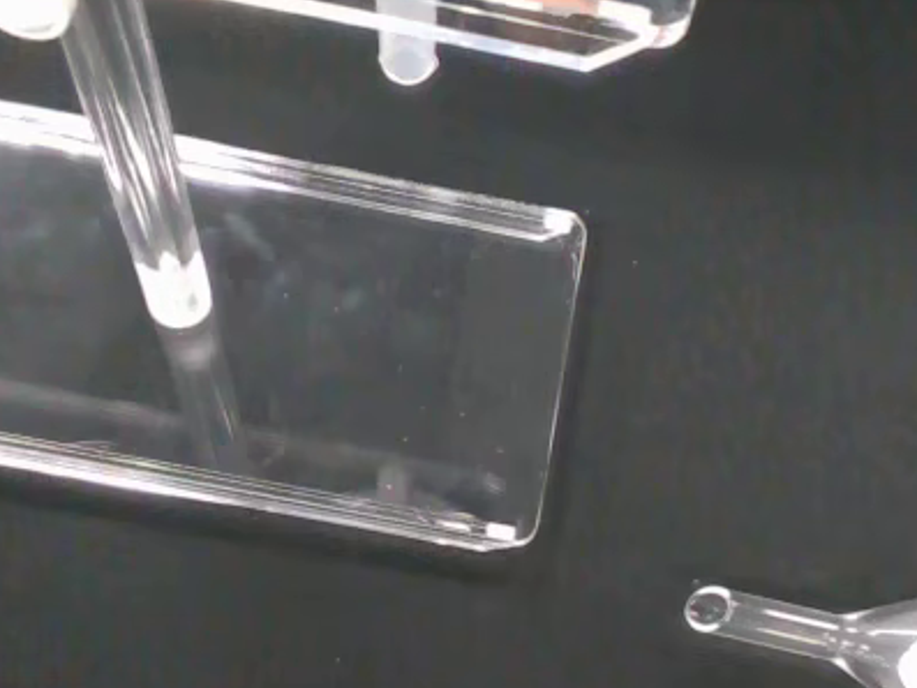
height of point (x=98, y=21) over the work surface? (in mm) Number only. 119
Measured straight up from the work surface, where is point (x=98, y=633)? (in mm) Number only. 0
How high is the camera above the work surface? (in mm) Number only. 331
